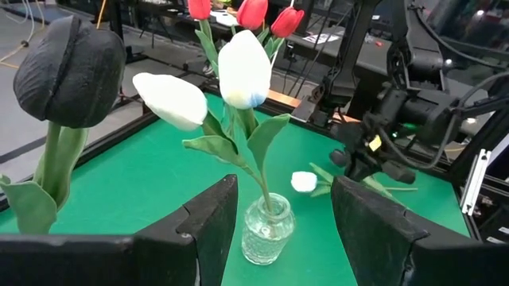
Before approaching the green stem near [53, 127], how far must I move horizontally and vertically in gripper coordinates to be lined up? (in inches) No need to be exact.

4 inches left, then 1 inch up

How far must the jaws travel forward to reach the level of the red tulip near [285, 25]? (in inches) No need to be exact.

around 11 inches

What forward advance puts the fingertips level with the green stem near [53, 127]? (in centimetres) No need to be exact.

around 1 centimetre

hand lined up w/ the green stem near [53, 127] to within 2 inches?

no

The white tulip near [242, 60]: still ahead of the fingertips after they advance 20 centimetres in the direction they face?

no

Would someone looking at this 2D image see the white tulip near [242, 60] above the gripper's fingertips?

yes

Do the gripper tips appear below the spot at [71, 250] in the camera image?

no

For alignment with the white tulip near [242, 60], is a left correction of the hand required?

yes

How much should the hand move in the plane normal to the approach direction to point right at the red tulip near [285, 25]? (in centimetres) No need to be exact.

3 centimetres right, then 9 centimetres up

